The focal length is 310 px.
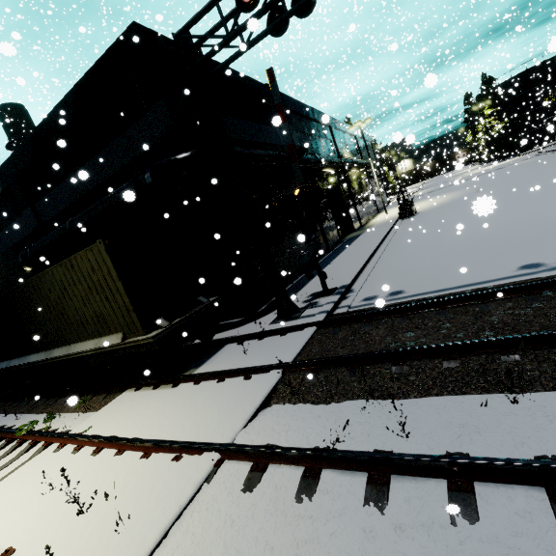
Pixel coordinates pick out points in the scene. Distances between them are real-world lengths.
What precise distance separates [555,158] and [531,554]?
37710 mm

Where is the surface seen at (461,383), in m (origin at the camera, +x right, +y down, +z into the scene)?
(2.69, 1.55, 4.49)

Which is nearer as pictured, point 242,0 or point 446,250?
point 242,0

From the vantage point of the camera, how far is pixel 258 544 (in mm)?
3134

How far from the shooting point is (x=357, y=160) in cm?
3018

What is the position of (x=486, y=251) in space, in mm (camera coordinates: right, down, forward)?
(6876, -865, 10155)

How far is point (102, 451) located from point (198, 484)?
3.09 metres

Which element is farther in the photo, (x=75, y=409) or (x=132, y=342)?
(x=75, y=409)

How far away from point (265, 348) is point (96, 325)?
16.6 ft

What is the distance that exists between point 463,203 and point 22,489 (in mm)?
26635

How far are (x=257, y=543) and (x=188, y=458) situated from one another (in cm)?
205

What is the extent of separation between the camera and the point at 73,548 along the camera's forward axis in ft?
12.8

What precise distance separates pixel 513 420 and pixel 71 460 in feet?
24.8

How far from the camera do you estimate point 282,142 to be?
19.4 metres

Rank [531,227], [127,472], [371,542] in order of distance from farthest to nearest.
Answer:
[531,227] > [127,472] > [371,542]

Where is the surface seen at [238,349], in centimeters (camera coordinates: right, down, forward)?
(-113, 208, 887)

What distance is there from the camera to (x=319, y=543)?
9.61ft

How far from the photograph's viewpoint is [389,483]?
10.6 ft

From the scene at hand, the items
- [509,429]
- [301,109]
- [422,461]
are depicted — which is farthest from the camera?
[301,109]

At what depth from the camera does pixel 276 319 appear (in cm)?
1035

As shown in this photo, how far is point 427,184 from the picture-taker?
72126mm

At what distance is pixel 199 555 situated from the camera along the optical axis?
325 cm

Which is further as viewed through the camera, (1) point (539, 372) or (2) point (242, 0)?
(2) point (242, 0)
